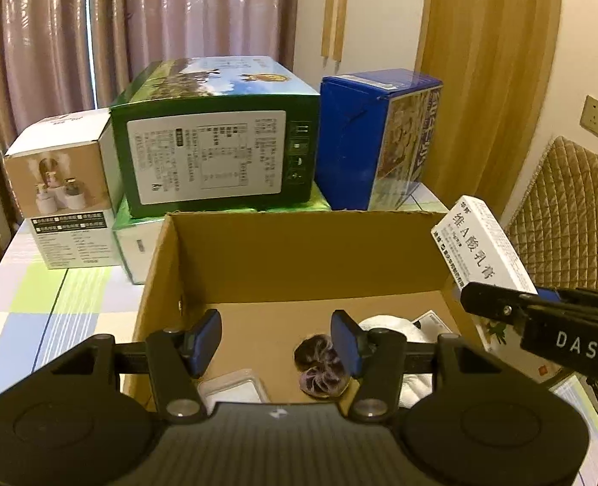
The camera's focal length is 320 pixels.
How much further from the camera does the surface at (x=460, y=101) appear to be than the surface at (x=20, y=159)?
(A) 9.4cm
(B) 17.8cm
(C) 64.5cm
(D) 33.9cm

(D)

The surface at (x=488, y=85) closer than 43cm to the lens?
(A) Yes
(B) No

(B)

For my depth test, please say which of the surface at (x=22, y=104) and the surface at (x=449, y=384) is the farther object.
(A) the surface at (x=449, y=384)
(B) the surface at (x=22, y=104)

(B)

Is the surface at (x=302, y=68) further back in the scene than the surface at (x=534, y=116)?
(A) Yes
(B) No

(A)

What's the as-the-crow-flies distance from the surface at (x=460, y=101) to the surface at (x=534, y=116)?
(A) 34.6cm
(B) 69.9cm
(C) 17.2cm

(A)

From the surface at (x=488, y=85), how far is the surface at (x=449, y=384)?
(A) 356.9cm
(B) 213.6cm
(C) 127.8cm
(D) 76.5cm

(D)

